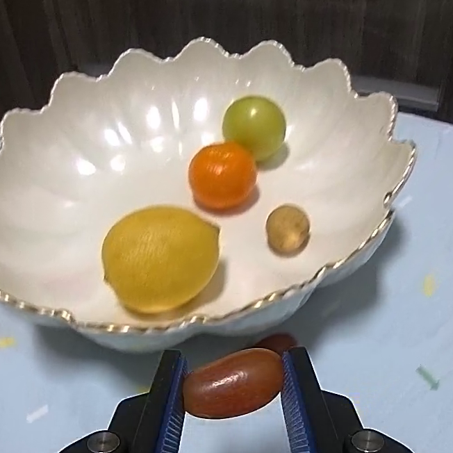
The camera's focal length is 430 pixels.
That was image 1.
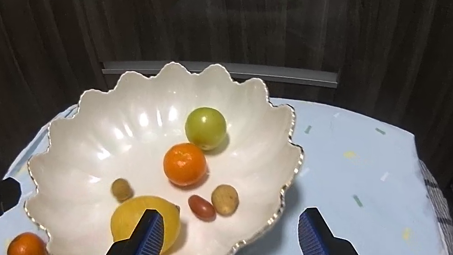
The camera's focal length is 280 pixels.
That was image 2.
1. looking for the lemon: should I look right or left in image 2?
Left
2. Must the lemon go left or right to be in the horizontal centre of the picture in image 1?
Right
